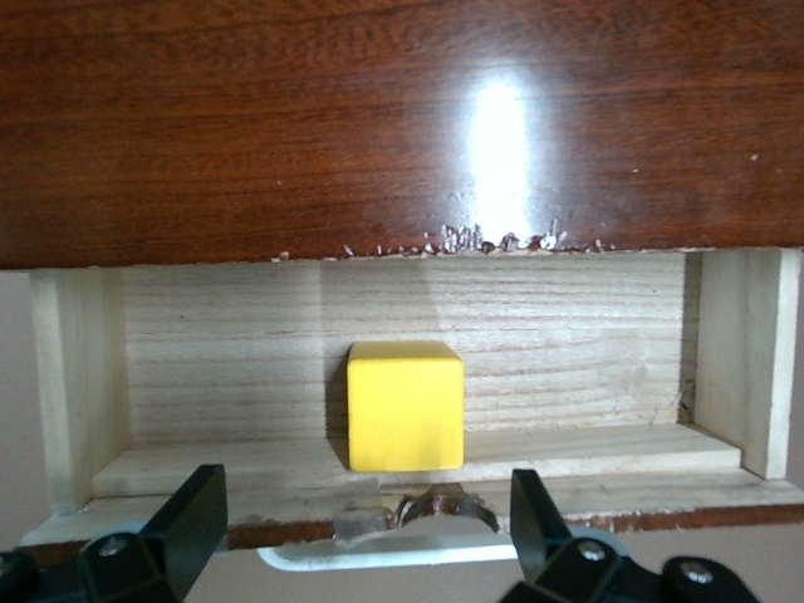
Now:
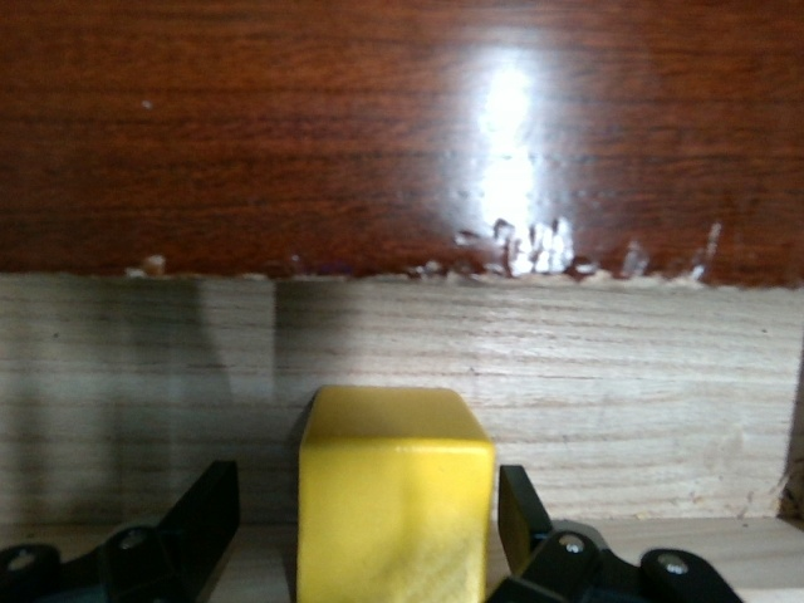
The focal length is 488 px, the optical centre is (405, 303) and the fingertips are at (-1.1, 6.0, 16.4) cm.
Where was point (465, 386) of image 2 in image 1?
[450, 338]
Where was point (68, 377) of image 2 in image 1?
[189, 343]
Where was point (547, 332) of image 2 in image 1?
[503, 299]
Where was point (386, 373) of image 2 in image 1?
[396, 332]
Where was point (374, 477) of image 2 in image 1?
[394, 381]
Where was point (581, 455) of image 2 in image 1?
[533, 383]
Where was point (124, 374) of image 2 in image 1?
[226, 340]
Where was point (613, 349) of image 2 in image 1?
[550, 309]
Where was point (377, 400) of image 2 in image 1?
[392, 345]
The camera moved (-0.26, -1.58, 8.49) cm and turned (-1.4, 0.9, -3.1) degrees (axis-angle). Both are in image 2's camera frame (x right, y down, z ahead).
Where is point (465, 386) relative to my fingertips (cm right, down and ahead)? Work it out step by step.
Same point in image 1: (450, 338)
Lens distortion: small
Corrected for the turn = (450, 338) rotated by (1.4, -0.9, 3.1) degrees = (441, 328)
Disparity in y = 328 − 386 = -58 px
Pixels from centre = 328 − 303 = 25 px
Depth = (focal length × move down − pixels from centre × move ahead) / disparity = (488 × (-1.58) − 25 × 8.49) / (-58) = (-771.04 − 212.25) / (-58) = -983.29 / (-58) = 17.0 cm
Right of the camera = (x − centre x) × depth / focal length = (465 − 405) × 17.0 / 488 = 2.1 cm
Down from the camera = (y − centre y) × depth / focal length = (386 − 303) × 17.0 / 488 = 2.9 cm
Offset = (right, down, depth) − fingertips = (2.1, 2.9, 17.0) − (-1.1, 6.0, 16.4) = (3.2, -3.1, 0.6) cm
Is that point where the fingertips would close? no
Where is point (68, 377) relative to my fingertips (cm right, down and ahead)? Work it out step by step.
Same point in image 1: (189, 343)
Lens distortion: small
Corrected for the turn = (189, 343) rotated by (1.4, -0.9, 3.1) degrees = (179, 319)
Disparity in x = 179 − 68 = 111 px
Pixels from centre = 179 − 405 = -226 px
Depth = (focal length × move right − pixels from centre × move ahead) / disparity = (488 × (-0.26) − (-226) × 8.49) / 111 = (-126.88 − (-1918.74)) / 111 = 1791.86 / 111 = 16.1 cm
Right of the camera ≈ -11.3 cm
Down from the camera ≈ 2.5 cm
Offset = (right, down, depth) − fingertips = (-11.3, 2.5, 16.1) − (-1.1, 6.0, 16.4) = (-10.2, -3.5, -0.3) cm
Is that point where the fingertips would close? no
